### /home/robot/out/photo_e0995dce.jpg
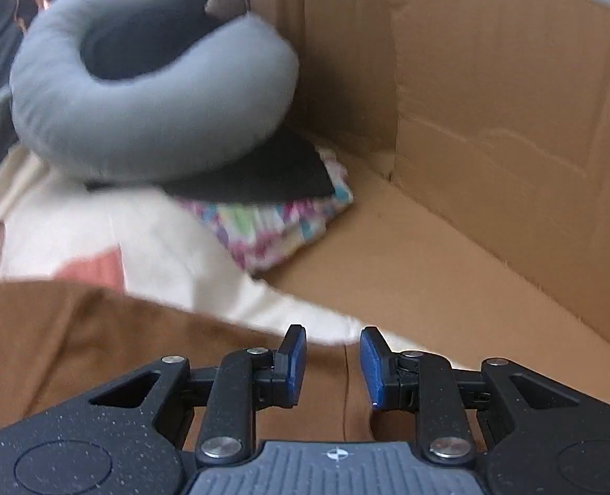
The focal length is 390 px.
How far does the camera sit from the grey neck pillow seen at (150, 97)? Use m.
0.258m.

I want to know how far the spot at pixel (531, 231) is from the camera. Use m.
0.260m.

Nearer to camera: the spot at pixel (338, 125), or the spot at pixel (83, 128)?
The spot at pixel (83, 128).

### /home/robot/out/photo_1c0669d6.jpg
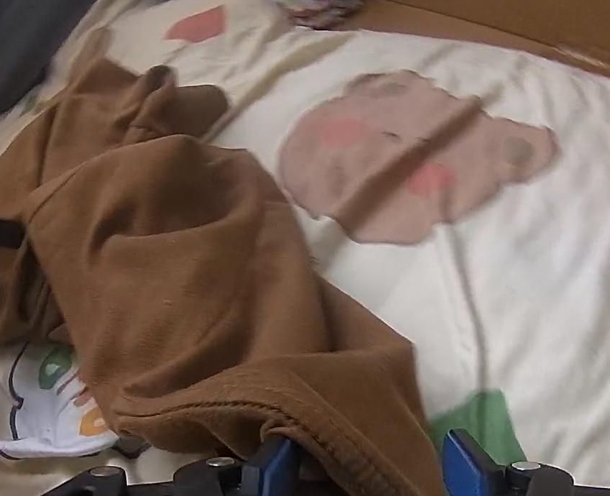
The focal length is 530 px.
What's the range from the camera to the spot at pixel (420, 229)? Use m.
0.325m.

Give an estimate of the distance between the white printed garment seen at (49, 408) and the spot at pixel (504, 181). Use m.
0.327m.

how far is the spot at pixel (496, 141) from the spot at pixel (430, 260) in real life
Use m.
0.132m.

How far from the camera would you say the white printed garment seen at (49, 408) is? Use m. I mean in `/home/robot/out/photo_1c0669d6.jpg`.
0.286m.

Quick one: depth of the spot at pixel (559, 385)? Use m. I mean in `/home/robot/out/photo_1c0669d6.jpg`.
0.229m.

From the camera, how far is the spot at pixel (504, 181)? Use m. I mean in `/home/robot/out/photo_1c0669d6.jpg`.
0.343m.

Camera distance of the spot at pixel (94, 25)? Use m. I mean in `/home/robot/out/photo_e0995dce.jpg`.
0.291m.

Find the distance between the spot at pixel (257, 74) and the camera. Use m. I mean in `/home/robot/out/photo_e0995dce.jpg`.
0.291m.

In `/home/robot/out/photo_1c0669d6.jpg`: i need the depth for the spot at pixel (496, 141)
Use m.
0.376m.

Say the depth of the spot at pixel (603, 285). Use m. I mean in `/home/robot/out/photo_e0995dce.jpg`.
0.216m.

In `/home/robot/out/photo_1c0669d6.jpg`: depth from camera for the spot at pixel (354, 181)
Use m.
0.371m.

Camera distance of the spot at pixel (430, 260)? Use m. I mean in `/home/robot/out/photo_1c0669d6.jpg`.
0.305m.

